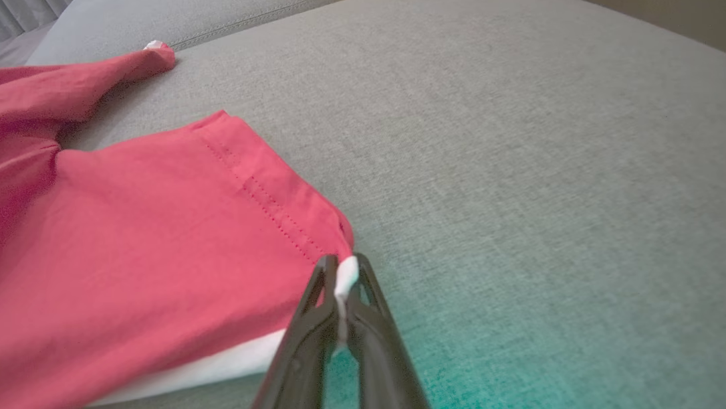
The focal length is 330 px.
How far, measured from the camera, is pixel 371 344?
0.227 feet

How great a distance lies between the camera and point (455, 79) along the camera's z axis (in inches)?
7.65

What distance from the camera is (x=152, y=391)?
0.089 metres

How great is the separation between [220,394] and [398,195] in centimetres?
9.4

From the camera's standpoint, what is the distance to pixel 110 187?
13.8cm

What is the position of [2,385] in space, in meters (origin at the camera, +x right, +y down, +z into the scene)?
(-0.114, 0.056, 0.086)

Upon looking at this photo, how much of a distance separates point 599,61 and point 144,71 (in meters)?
0.302

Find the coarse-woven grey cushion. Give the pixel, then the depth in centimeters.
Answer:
(545, 138), 15.4 centimeters

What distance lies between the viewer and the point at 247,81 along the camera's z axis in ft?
0.719

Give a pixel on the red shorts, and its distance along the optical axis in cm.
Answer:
[144,239], 12.0 cm

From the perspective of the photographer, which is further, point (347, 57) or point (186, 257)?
point (347, 57)

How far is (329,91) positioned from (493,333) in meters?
0.156

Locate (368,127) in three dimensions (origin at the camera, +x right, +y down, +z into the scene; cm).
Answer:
(0.2, -3.8, 16.9)

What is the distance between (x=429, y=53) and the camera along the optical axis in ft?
0.724

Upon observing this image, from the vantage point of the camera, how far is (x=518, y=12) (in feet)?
0.865

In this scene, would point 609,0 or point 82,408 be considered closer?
point 82,408

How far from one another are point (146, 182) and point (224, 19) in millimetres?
451

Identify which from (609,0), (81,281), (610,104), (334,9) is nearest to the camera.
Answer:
(81,281)

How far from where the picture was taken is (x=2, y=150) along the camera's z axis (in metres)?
0.155
